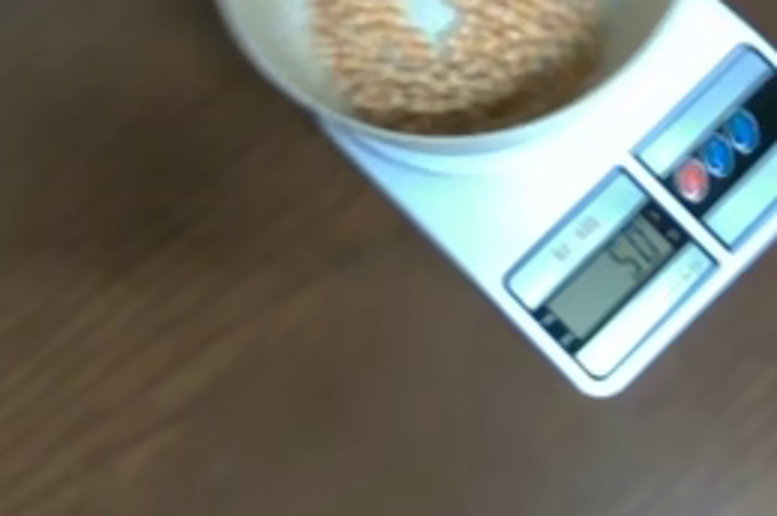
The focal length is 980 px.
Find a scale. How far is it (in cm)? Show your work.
Pixel: (604, 226)
Edge pixels: (462, 269), (725, 6)
Span in pixels = sqrt((725 - 462)^2 + (269 - 6)^2) = 372 px
True span ≈ 15.2 cm
Distance from the camera = focal length * true span / span in pixels = 980 * 15.2 / 372 = 40.0 cm
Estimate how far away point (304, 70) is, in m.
0.364
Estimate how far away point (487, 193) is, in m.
0.386
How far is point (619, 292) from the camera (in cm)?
37.9
